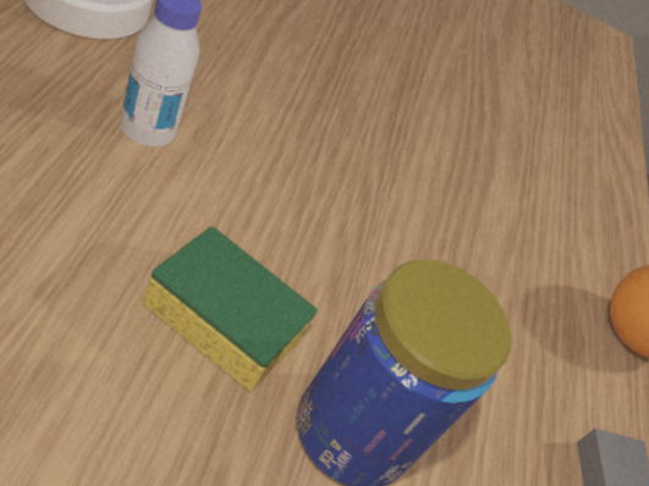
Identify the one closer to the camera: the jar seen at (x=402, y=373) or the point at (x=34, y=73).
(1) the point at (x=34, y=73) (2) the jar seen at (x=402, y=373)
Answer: (2)
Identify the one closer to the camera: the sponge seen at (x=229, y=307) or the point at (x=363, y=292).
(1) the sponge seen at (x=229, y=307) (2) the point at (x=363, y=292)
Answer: (1)
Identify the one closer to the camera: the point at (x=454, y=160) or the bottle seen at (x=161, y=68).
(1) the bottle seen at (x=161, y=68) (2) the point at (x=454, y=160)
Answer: (1)
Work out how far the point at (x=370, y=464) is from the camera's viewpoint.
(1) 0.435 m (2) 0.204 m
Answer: (1)
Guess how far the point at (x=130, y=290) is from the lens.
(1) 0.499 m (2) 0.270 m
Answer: (1)
